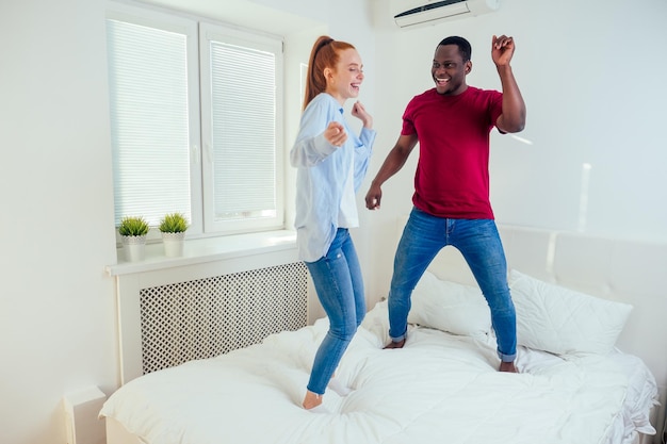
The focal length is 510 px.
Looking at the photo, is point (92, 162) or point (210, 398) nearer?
point (210, 398)

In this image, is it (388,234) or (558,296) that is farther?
(388,234)

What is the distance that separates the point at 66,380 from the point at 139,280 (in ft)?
1.60

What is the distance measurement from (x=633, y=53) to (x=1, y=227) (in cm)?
263

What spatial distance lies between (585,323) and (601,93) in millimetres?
1015

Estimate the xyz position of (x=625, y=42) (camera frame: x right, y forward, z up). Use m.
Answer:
(1.26, 2.18, 0.77)

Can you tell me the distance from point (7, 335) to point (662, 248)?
2.62 metres

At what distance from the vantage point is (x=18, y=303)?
76.2 inches

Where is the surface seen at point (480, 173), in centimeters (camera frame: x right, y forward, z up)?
(59, 203, 20)

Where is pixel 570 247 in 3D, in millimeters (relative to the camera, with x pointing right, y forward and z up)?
(1089, 2328, -117)

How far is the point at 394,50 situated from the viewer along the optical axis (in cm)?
299

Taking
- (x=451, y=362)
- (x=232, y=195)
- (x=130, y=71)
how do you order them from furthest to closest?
(x=232, y=195), (x=130, y=71), (x=451, y=362)

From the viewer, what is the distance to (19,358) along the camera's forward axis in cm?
196

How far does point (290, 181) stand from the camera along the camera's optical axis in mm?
3098

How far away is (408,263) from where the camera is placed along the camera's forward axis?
211 centimetres

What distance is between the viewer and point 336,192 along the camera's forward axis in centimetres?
165

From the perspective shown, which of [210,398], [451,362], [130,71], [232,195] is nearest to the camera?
[210,398]

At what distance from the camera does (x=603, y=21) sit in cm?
223

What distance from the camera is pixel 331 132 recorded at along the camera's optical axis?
56.9 inches

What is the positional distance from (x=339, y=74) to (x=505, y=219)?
52.7 inches

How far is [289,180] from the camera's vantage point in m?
3.11

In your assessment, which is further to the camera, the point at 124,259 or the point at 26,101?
the point at 124,259

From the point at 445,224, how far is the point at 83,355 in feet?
5.23
